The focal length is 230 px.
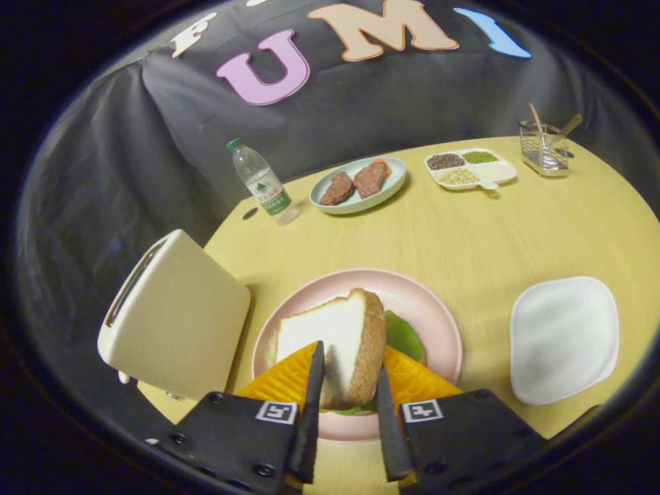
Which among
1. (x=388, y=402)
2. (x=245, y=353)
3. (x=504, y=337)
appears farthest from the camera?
(x=245, y=353)

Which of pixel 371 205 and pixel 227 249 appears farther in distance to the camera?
pixel 227 249

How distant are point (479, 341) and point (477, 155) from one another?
41.6 centimetres

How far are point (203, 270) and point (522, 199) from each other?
0.489 metres

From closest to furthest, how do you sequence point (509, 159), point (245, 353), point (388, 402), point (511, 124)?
point (388, 402) < point (245, 353) < point (509, 159) < point (511, 124)

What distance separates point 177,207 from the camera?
713 millimetres

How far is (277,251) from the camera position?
0.427 metres

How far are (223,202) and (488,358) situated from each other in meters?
1.012

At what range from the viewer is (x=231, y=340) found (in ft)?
0.874

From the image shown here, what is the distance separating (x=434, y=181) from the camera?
0.380 metres

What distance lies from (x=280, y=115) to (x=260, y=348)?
2.285ft

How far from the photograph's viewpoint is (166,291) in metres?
0.203

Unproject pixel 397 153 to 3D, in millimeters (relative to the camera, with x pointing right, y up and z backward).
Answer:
(171, 289, -532)

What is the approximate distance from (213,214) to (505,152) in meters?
1.026

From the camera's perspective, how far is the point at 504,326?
0.164 meters

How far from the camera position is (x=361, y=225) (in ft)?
1.223

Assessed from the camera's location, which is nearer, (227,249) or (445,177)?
(445,177)

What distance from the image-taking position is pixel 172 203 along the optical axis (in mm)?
695

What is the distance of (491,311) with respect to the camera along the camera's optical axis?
182 millimetres

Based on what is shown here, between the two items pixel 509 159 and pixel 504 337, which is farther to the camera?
pixel 509 159

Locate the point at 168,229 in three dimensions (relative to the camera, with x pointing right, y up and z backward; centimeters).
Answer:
(-60.2, 8.1, -67.8)

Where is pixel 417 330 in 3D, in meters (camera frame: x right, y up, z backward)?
(0.084, -0.093, -0.194)

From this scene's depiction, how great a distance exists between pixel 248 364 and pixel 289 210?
1.161 feet
